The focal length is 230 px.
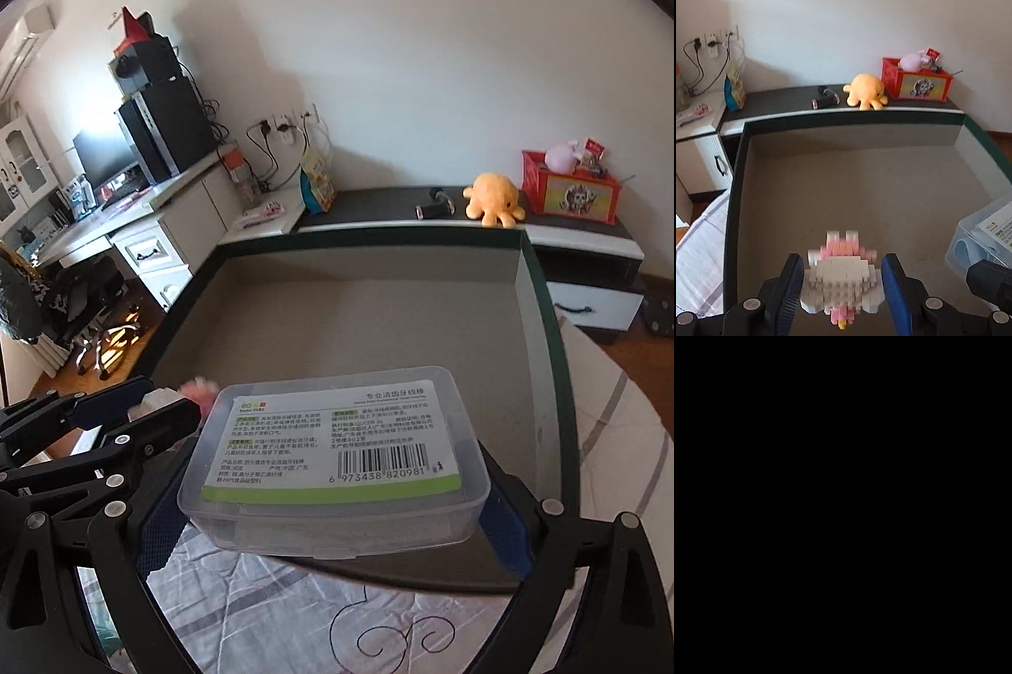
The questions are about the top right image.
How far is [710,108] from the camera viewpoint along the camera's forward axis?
0.913 m

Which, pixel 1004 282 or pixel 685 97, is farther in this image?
pixel 685 97

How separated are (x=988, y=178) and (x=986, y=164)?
0.017m

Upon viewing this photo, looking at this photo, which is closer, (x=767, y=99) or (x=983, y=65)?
(x=767, y=99)

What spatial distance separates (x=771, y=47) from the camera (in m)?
1.014

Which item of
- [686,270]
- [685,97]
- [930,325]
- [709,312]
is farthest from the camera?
[685,97]

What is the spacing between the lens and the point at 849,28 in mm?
1031

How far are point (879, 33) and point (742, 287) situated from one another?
1.259 metres

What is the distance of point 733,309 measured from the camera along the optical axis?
0.210 feet

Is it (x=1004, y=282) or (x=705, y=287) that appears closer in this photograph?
(x=1004, y=282)

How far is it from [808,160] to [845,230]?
10.0 cm

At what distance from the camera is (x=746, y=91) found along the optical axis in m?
1.136

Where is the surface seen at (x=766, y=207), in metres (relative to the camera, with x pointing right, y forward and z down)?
(-0.075, 0.211, 0.036)

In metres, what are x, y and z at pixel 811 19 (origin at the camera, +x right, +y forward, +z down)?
(-0.152, 0.957, -0.737)

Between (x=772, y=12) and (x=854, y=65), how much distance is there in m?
0.521

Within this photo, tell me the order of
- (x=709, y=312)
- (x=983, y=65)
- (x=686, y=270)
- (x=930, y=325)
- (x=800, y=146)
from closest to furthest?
(x=930, y=325) → (x=709, y=312) → (x=686, y=270) → (x=800, y=146) → (x=983, y=65)

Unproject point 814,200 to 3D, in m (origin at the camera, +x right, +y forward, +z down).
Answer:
(-0.029, 0.225, 0.031)

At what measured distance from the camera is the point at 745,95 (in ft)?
3.639

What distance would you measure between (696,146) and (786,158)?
814mm

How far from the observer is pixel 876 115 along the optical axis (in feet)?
0.863

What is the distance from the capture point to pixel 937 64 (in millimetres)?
1240

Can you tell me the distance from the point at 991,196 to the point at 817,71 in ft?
3.662

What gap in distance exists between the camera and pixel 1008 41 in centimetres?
112.9
